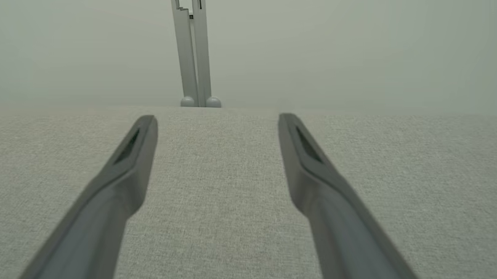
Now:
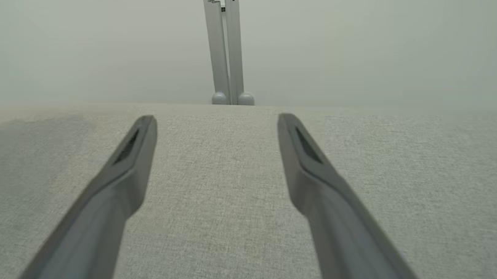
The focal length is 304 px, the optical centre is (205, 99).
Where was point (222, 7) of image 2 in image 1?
[190, 14]
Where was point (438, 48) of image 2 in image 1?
[385, 56]
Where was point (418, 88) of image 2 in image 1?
[369, 92]
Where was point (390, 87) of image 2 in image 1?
[344, 92]
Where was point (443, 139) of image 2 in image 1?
[379, 134]
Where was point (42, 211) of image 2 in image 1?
[9, 205]
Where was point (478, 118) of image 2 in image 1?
[412, 117]
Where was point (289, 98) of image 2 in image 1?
[254, 102]
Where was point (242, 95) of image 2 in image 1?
[210, 99]
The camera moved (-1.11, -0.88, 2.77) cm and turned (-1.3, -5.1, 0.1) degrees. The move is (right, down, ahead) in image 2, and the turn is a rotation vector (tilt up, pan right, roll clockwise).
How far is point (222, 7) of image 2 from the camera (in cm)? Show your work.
In image 1: (190, 14)
Lens distortion: small
Corrected for the turn = (190, 14) rotated by (1.3, 5.1, -0.1) degrees = (217, 7)
Disparity in x = 217 - 222 = -5 px, too small to triangulate
Estimated depth: about 68.4 cm
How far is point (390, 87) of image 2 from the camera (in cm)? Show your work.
In image 1: (344, 92)
Lens distortion: small
Corrected for the turn = (344, 92) rotated by (1.3, 5.1, -0.1) degrees = (378, 84)
Disparity in x = 378 - 390 = -12 px
Pixels from centre = 378 - 205 = 173 px
Depth = (focal length * move right - pixels from centre * move ahead) / disparity = (304 * (-1.11) - 173 * 2.77) / (-12) = (-337.44 - 479.21) / (-12) = -816.65 / (-12) = 68.1 cm
